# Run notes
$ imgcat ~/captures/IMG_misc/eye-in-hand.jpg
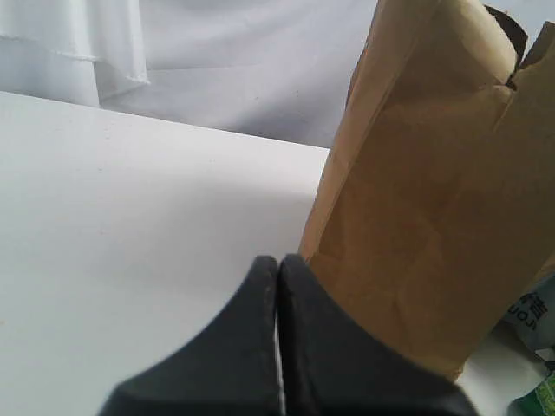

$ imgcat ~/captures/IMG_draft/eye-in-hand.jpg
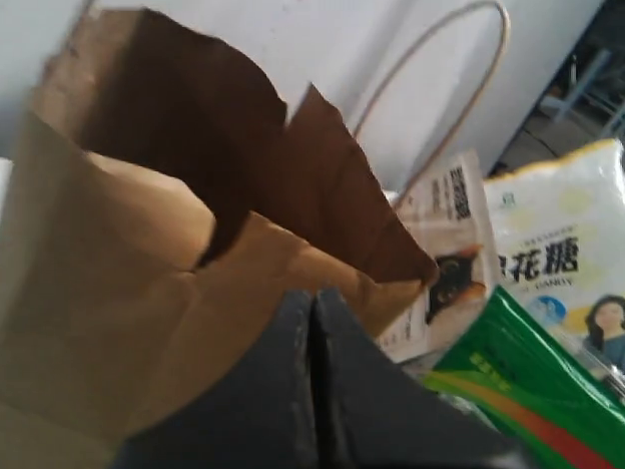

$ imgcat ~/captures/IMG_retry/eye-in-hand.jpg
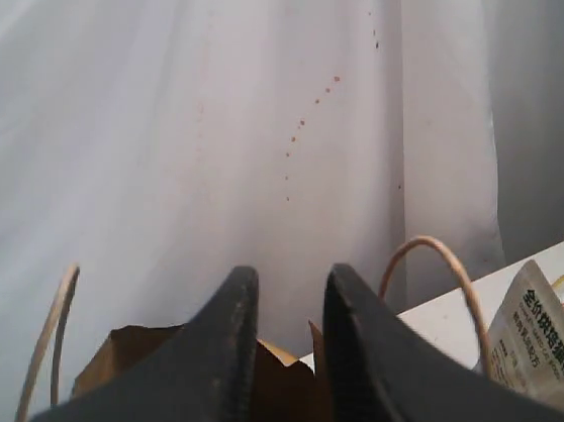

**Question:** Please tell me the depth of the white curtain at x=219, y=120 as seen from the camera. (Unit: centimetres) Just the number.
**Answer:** 65.2

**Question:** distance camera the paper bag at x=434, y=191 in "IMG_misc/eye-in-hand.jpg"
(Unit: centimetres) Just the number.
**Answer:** 24.5

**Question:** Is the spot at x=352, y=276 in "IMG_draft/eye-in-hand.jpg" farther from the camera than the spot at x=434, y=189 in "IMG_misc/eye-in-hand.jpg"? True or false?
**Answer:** False

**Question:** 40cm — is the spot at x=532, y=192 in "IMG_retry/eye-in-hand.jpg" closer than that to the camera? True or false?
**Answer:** False

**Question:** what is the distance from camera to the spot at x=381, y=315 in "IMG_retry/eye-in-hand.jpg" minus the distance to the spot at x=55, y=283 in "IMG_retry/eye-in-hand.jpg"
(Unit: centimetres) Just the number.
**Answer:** -57.4

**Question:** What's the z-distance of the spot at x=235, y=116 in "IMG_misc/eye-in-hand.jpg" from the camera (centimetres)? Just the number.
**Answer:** 83.1

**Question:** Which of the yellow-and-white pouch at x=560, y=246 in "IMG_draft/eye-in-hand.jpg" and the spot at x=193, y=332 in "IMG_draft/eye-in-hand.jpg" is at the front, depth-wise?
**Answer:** spot at x=193, y=332 in "IMG_draft/eye-in-hand.jpg"

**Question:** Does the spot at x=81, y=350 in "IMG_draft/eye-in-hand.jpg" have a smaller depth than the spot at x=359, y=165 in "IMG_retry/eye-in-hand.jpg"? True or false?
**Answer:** True

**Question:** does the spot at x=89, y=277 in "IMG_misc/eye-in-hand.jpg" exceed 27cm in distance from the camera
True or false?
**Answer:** True

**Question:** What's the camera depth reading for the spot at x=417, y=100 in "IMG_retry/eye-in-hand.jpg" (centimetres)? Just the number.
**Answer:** 72.0

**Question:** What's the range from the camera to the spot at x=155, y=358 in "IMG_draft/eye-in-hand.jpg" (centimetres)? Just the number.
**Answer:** 22.4

